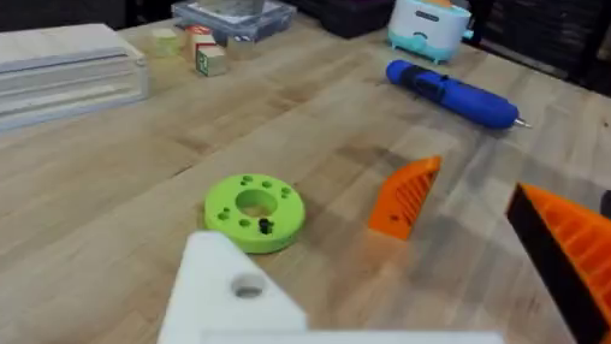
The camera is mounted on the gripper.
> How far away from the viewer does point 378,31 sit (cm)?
89.4
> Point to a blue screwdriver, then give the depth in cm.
452,93, 63.9 cm
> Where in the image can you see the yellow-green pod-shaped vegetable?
yellow-green pod-shaped vegetable not found
